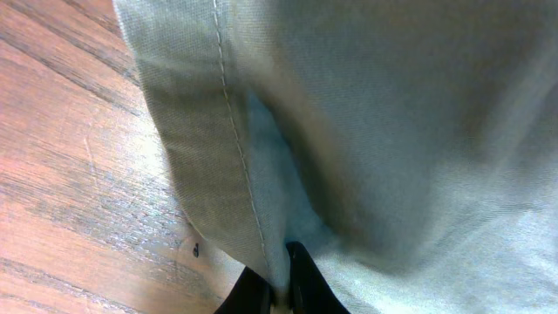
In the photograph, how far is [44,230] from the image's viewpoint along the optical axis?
89 millimetres

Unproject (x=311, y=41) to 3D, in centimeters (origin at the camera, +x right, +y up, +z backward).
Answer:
(0.7, 2.6, -6.3)

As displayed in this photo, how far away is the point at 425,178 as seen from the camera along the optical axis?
8.4 cm

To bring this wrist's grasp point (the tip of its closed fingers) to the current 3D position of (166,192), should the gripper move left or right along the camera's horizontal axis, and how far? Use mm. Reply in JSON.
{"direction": "left", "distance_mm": 33}

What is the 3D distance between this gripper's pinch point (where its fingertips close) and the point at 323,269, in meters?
0.018

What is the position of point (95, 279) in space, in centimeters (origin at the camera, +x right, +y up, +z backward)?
(-6.6, -4.3, -10.0)

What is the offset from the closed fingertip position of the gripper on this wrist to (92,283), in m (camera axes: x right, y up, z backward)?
(-0.067, -0.012, -0.005)

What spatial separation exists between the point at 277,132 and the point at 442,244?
70mm

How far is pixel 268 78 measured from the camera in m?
0.067

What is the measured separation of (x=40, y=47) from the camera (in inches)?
2.56

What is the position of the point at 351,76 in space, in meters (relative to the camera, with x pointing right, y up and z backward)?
(0.017, 0.020, -0.068)

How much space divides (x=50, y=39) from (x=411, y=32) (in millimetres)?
83

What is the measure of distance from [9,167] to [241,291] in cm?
7.5

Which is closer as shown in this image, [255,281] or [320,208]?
[255,281]

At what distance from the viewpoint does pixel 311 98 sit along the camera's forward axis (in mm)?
70

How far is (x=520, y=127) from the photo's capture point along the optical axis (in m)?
0.077

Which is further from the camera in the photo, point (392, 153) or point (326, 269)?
point (326, 269)

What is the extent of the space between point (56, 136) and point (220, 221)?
0.163 feet

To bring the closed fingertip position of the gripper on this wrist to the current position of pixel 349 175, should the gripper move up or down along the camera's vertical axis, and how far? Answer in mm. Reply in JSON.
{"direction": "up", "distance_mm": 29}

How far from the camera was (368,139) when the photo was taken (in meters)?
0.076

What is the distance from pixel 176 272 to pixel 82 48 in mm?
75

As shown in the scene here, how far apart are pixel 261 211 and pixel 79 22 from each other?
64mm

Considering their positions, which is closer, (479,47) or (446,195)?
(479,47)

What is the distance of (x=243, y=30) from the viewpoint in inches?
2.43

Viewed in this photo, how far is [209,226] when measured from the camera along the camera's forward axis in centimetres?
8.7
